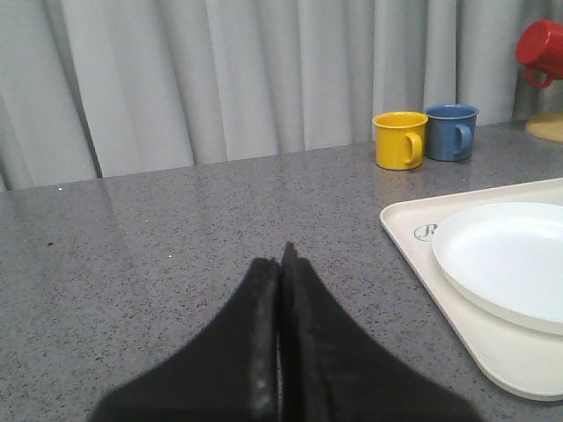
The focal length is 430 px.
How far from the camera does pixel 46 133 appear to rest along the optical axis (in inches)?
26.74

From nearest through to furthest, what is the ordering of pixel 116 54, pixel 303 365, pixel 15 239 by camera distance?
pixel 303 365
pixel 15 239
pixel 116 54

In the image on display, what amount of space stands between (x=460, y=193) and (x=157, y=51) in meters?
0.473

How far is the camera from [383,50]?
69.7cm

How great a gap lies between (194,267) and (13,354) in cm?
16.9

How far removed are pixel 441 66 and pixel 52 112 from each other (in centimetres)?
62.6

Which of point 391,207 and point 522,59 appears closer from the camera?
point 391,207

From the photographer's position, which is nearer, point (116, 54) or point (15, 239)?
point (15, 239)

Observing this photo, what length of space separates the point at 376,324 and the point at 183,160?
473 mm

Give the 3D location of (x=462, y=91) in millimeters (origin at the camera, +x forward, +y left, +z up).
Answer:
(761, -315, 175)

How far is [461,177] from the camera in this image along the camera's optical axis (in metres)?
0.592

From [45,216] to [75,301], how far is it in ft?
0.776

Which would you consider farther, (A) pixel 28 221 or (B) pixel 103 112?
(B) pixel 103 112

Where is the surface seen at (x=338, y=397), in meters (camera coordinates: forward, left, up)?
(0.060, -0.008, -0.029)

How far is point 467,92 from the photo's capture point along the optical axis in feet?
2.480

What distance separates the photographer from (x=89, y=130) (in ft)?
2.319

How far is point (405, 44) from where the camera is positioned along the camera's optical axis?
70.7cm

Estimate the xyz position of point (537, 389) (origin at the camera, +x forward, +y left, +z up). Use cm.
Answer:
(27.0, -15.9, -12.4)

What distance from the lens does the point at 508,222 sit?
1.490 ft

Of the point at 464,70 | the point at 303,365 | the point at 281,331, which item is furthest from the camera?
the point at 464,70

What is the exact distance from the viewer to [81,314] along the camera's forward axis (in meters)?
0.400

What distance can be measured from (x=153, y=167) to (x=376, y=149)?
0.366 m

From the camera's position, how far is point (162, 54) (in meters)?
0.656
